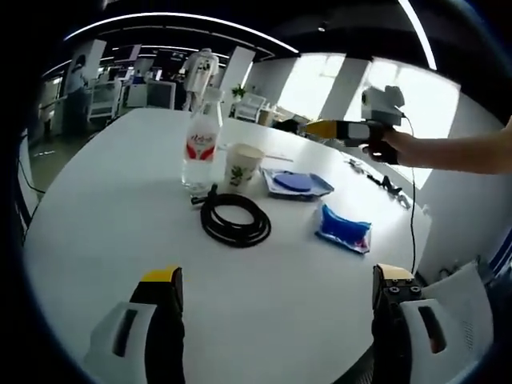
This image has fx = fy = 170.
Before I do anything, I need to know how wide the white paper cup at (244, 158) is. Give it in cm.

5.7 cm

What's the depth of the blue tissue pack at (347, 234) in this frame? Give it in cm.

32.3 cm

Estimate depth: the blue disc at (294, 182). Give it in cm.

43.7 cm

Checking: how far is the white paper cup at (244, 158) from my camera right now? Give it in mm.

285 mm

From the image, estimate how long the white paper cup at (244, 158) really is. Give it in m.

0.099 m

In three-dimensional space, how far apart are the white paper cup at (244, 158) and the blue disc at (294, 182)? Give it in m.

0.187 m

